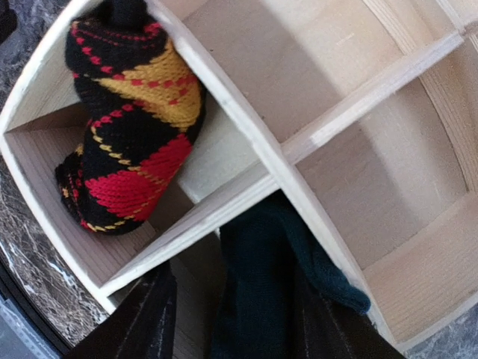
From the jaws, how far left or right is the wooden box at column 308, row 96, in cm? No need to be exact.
3 cm to the right
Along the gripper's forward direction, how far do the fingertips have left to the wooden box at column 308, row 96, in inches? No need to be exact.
2 in
